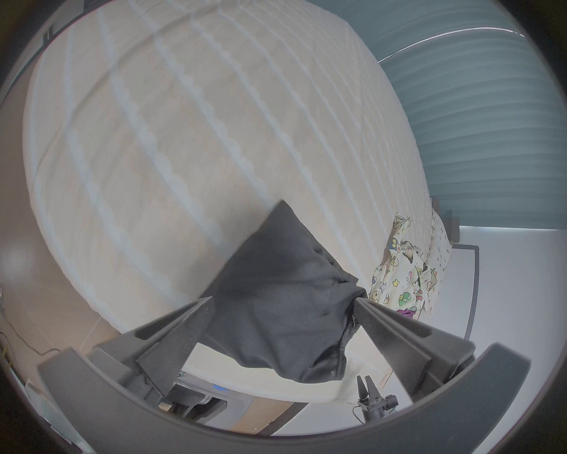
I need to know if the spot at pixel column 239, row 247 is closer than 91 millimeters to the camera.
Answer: no
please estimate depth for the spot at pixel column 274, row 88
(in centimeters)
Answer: 18.7 centimeters
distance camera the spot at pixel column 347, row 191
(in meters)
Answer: 0.277 meters
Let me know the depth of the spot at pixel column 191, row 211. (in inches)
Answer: 5.6 inches
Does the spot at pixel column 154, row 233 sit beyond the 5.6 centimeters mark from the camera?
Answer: yes
